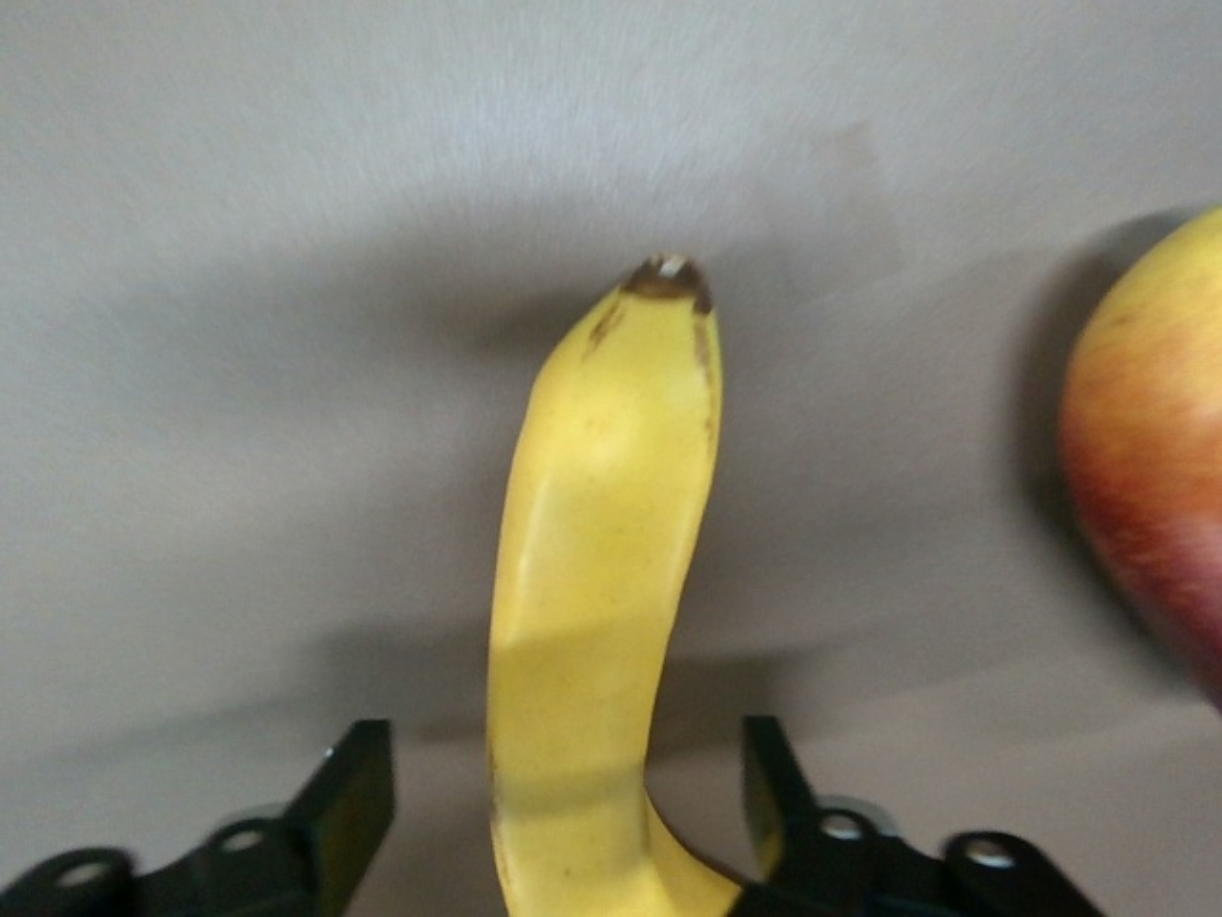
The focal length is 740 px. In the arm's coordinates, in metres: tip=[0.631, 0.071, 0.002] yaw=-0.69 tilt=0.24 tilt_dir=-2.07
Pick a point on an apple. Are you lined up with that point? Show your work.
Apple: pixel (1138, 434)
Spot straight below the gripper: (570, 746)
Offset right in the image ≈ 0.101 m
Offset up in the image ≈ 0.074 m
Image right, in the arm's axes = (cos(yaw), sin(yaw)) = (cos(-0.69), sin(-0.69)) = (0.771, -0.637)
Image up, in the arm's axes = (-sin(yaw), cos(yaw)) = (0.637, 0.771)
Move = offset right * image right + offset up * image up = 0.101 * (0.771, -0.637) + 0.074 * (0.637, 0.771) = (0.125, -0.007) m
New position = tip + move = (0.631, 0.071) + (0.125, -0.007) = (0.756, 0.064) m
Distance to move = sqrt(0.125^2 + (-0.007)^2) = 0.125 m
Lined up (within 0.02 m)? 0.125 >= 0.02, so no
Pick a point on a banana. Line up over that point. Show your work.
Banana: pixel (617, 440)
Spot straight below the gripper: (570, 746)
Offset right in the image ≈ 0.011 m
Offset up in the image ≈ 0.075 m
Image right, in the arm's axes = (cos(yaw), sin(yaw)) = (cos(-0.69), sin(-0.69)) = (0.771, -0.637)
Image up, in the arm's axes = (-sin(yaw), cos(yaw)) = (0.637, 0.771)
Move = offset right * image right + offset up * image up = 0.011 * (0.771, -0.637) + 0.075 * (0.637, 0.771) = (0.056, 0.051) m
New position = tip + move = (0.631, 0.071) + (0.056, 0.051) = (0.687, 0.122) m
Distance to move = sqrt(0.056^2 + 0.051^2) = 0.076 m
Lined up before the move (within 0.02 m)? 0.076 >= 0.02, so no
